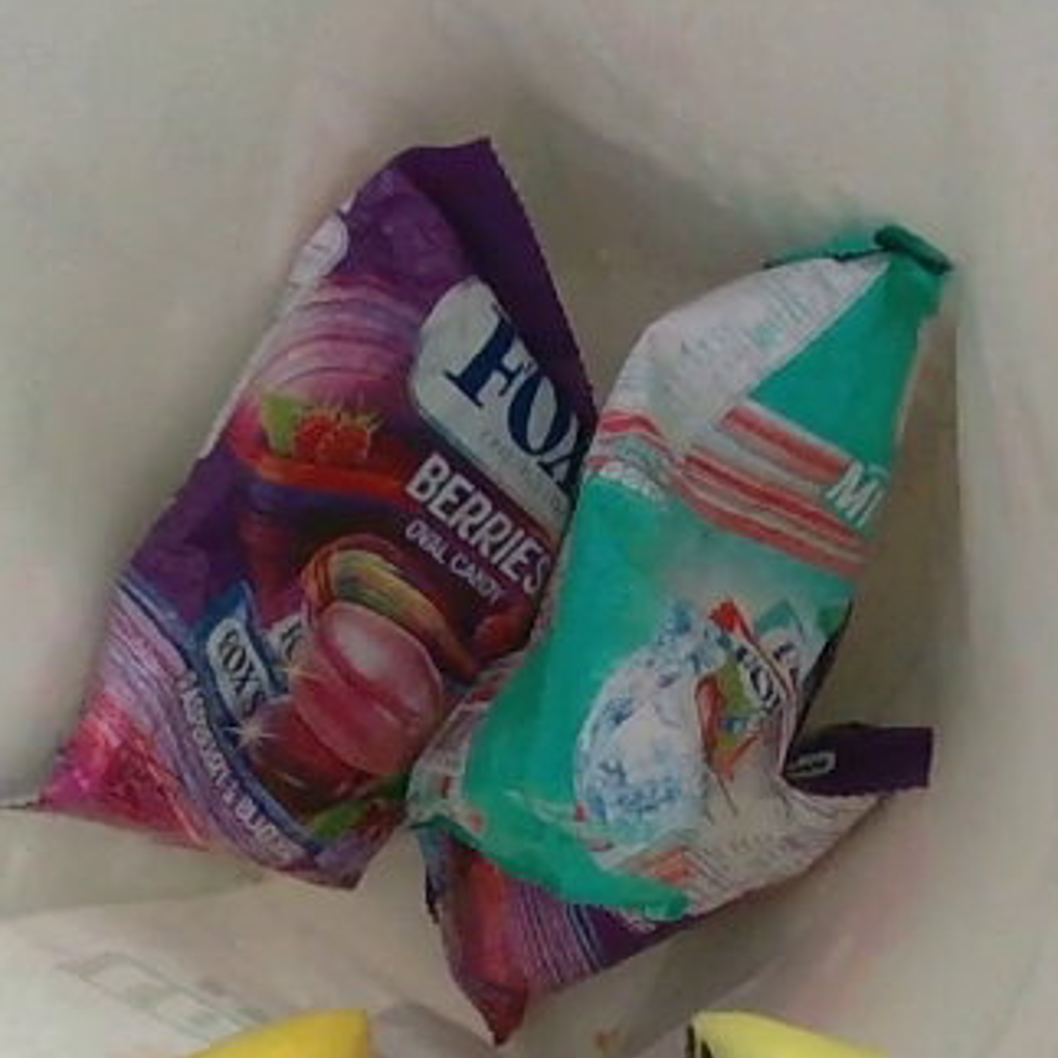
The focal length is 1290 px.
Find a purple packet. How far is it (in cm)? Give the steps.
Position in the image: (345, 558)
Endpoints: (193, 843), (529, 235)
Size in pixels = sqrt((529 - 193)^2 + (843 - 235)^2) = 695 px
Actual size ≈ 14.9 cm
Distance from the camera = focal length * actual size / size in pixels = 1290 * 14.9 / 695 = 27.7 cm
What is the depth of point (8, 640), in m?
0.241
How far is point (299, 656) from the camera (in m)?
0.277
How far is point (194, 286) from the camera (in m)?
0.255
